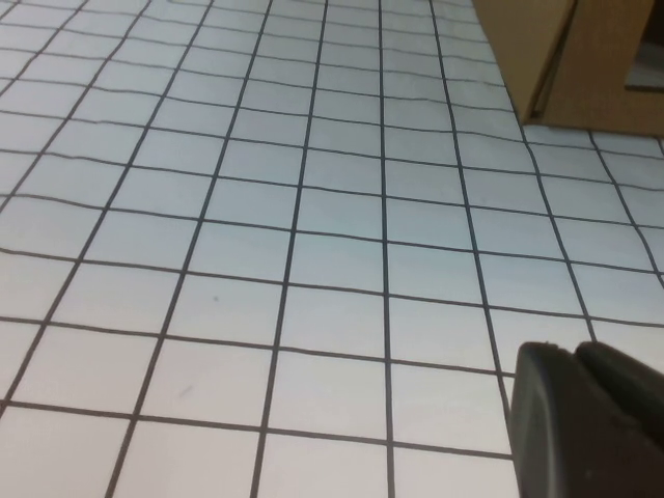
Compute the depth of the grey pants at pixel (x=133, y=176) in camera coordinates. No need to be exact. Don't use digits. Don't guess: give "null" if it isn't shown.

null

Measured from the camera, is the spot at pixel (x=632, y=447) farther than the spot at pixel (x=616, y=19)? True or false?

false

